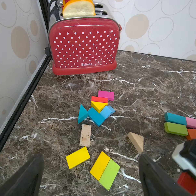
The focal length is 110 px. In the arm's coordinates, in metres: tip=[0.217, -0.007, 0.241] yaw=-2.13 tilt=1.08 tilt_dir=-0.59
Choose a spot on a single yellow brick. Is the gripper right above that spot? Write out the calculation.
Single yellow brick: at (77, 157)
Spot straight below the gripper: (85, 173)
Error right in the image: about -0.021 m
Error up in the image: about 0.034 m
Image right, in the arm's axes = (cos(yaw), sin(yaw)) = (cos(-2.13), sin(-2.13)) = (-0.531, -0.848)
Image up, in the arm's axes = (-sin(yaw), cos(yaw)) = (0.848, -0.531)
Move = error right * image right + error up * image up = -0.021 * (-0.531, -0.848) + 0.034 * (0.848, -0.531) = (0.040, 0.000) m
Target = tip + move = (0.217, -0.007) + (0.040, 0.000) = (0.257, -0.007) m
Distance to move = sqrt(0.040^2 + 0.000^2) = 0.040 m
Lined up (within 0.02 m)? 0.040 >= 0.02, so no
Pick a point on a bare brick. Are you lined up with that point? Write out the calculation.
Bare brick: at (85, 135)
Spot straight below the gripper: (85, 173)
Error right in the image: about 0.000 m
Error up in the image: about 0.089 m
Image right, in the arm's axes = (cos(yaw), sin(yaw)) = (cos(-2.13), sin(-2.13)) = (-0.531, -0.848)
Image up, in the arm's axes = (-sin(yaw), cos(yaw)) = (0.848, -0.531)
Move = error right * image right + error up * image up = 0.000 * (-0.531, -0.848) + 0.089 * (0.848, -0.531) = (0.075, -0.047) m
Target = tip + move = (0.217, -0.007) + (0.075, -0.047) = (0.292, -0.054) m
Distance to move = sqrt(0.075^2 + (-0.047)^2) = 0.089 m
Lined up (within 0.02 m)? 0.089 >= 0.02, so no
